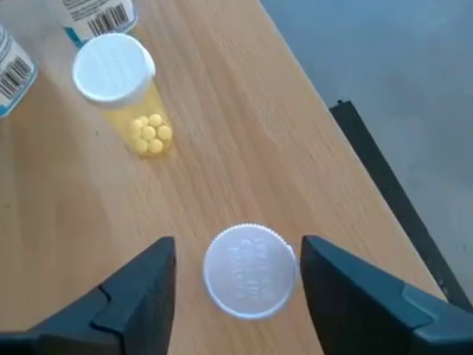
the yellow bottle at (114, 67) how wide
roughly 0.9 inches

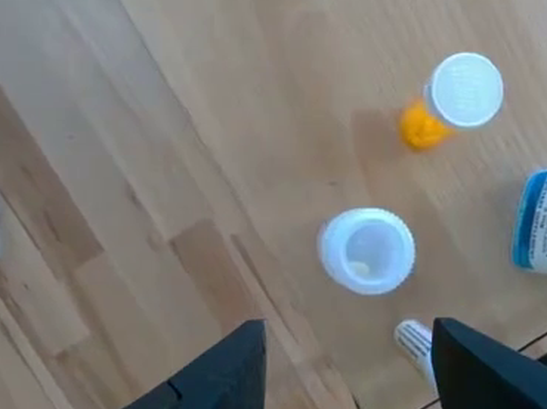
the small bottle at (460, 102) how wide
roughly 0.9 inches

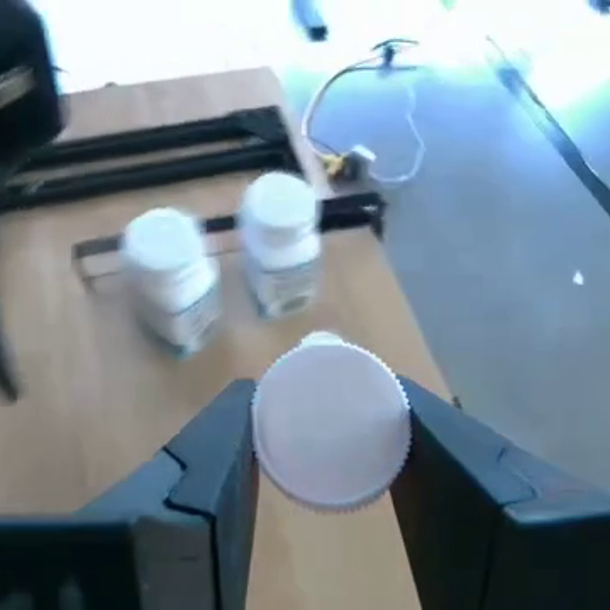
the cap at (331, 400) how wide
roughly 1.0 inches

